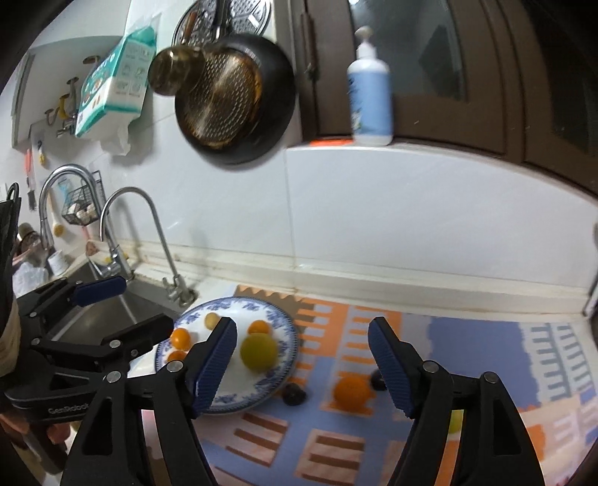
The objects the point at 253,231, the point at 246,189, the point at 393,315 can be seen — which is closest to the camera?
the point at 393,315

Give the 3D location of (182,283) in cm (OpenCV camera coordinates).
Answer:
(-24.0, 5.3, 41.4)

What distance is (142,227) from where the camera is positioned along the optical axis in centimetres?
52.4

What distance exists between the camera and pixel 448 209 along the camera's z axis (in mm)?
278

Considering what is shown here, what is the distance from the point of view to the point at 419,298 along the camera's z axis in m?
0.345

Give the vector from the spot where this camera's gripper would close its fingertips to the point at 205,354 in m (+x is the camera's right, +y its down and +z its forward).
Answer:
(-0.041, 0.003, -0.048)

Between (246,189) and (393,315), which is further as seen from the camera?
(246,189)

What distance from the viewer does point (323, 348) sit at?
0.988 ft

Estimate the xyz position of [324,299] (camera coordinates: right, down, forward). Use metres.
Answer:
(0.038, 0.073, 0.394)

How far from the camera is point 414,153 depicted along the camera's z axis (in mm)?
259

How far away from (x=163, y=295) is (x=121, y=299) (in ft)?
0.487

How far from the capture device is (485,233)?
270 millimetres

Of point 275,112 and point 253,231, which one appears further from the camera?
point 253,231

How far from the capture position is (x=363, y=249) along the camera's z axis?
0.357 meters

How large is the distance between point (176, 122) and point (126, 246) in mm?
470

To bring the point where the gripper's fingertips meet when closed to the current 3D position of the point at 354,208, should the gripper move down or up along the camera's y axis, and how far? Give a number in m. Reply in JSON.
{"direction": "up", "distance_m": 0.108}

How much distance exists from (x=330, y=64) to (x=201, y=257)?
45.8 cm

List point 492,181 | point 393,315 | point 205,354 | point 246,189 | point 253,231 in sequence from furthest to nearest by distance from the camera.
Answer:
point 253,231
point 246,189
point 393,315
point 492,181
point 205,354

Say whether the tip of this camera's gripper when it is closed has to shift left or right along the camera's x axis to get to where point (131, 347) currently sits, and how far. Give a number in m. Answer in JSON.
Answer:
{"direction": "left", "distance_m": 0.094}

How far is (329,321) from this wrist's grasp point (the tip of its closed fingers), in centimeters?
22.7

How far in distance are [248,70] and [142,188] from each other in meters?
0.404

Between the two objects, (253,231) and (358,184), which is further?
(253,231)

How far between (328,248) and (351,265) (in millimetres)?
49

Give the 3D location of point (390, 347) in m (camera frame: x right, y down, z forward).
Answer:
(0.037, 0.038, 0.087)

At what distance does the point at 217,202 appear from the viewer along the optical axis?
0.400m

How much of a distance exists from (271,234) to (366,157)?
0.677 ft

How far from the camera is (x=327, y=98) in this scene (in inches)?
12.23
